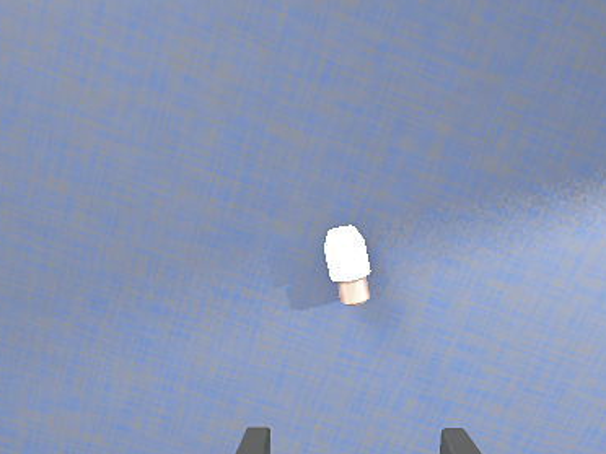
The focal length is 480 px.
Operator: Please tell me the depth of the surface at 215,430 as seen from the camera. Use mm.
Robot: About 247 millimetres.
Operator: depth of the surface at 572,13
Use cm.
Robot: About 21.2 centimetres.
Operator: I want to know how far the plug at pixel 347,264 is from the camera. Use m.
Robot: About 0.212 metres.
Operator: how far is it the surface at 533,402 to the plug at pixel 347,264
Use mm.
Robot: About 131 millimetres.
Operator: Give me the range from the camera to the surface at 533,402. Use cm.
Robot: About 24.4 centimetres.
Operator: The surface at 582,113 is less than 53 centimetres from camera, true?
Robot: Yes.
